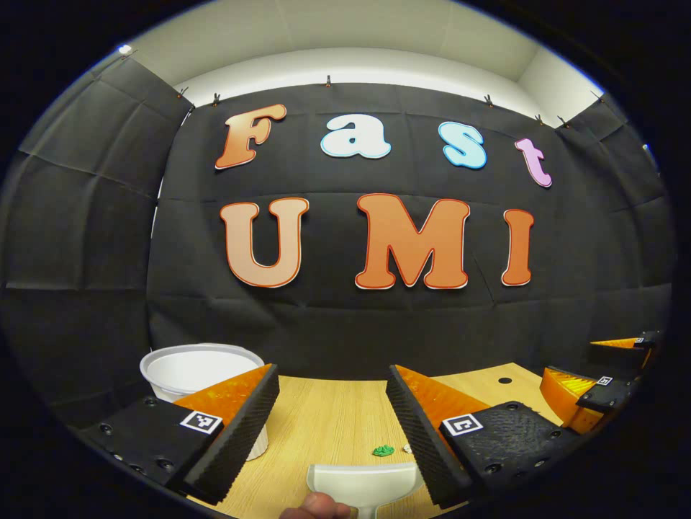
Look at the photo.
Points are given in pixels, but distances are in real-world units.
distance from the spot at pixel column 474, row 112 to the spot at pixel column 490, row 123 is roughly 8 cm
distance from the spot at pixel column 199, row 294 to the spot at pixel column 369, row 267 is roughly 48 cm
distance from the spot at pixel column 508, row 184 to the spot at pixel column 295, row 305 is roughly 78 cm
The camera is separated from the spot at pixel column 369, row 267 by 55 cm.
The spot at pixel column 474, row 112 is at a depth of 61 cm.
